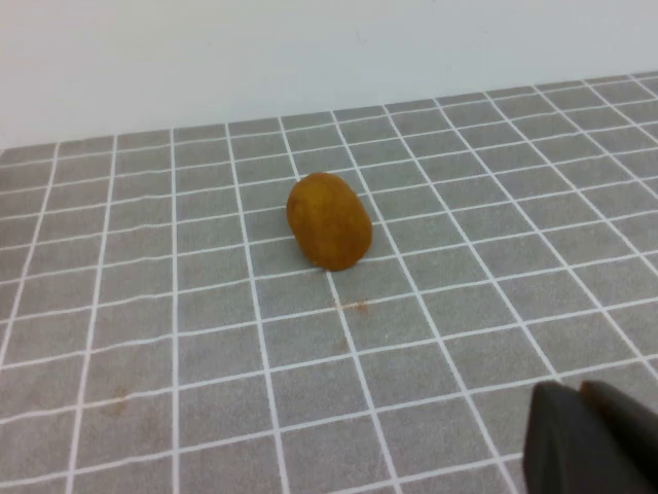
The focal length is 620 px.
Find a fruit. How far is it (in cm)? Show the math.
Location: (329, 220)
Edges: (295, 238), (362, 205)
Size in the image = sqrt((362 - 295)**2 + (238 - 205)**2) = 75 px
Physical size ~ 5.0 cm
Distance from the camera = focal length * physical size / size in the image = 620 * 5.0 / 75 = 41.3 cm
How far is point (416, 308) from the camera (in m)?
0.39
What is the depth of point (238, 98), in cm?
56.2
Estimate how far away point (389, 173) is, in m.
0.52
